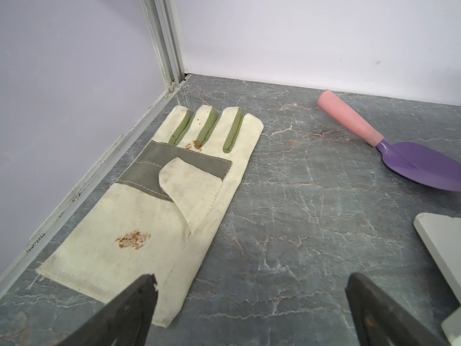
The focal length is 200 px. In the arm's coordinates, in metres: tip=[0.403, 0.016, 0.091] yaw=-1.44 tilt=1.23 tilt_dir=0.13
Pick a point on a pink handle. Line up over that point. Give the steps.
Pink handle: pixel (330, 103)
Where the gripper would land: (245, 318)
Offset right in the image ≈ 0.120 m
Offset up in the image ≈ 0.234 m
Image right, in the arm's axes = (cos(yaw), sin(yaw)) = (cos(-1.44), sin(-1.44)) = (0.130, -0.991)
Image up, in the arm's axes = (-sin(yaw), cos(yaw)) = (0.991, 0.130)
Move = offset right × image right + offset up × image up = 0.120 × (0.130, -0.991) + 0.234 × (0.991, 0.130) = (0.247, -0.088) m
New position = tip + move = (0.403, 0.016) + (0.247, -0.088) = (0.650, -0.072) m
Length of the move = √(0.247² + (-0.088)²) = 0.262 m
Lined up to begin with (within 0.02 m)? 0.262 ≥ 0.02, so no
